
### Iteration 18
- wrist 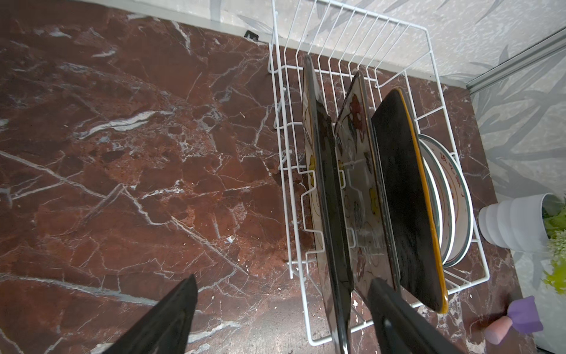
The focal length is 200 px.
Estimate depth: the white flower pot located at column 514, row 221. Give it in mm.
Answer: 444

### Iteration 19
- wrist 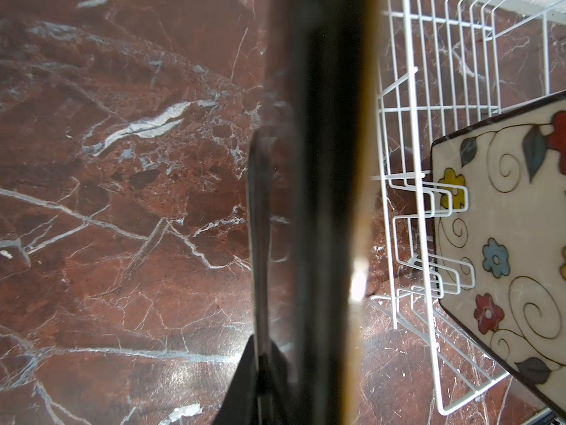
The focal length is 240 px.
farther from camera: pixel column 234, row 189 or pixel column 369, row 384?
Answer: pixel column 369, row 384
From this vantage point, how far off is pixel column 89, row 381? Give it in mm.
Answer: 222
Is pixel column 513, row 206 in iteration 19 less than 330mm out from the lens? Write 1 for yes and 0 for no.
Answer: 1
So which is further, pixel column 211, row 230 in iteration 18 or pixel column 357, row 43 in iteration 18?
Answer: pixel column 357, row 43 in iteration 18
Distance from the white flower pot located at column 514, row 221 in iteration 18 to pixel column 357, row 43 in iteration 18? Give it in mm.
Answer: 519
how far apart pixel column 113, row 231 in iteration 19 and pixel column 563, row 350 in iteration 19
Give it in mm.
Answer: 378
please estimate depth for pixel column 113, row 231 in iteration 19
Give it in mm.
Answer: 225
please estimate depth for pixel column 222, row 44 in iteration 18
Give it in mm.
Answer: 378
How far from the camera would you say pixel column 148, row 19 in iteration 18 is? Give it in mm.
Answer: 342
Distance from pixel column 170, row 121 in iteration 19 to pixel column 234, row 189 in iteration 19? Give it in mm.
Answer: 89
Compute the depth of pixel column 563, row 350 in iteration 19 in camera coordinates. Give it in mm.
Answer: 175
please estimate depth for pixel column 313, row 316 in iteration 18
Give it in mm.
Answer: 332
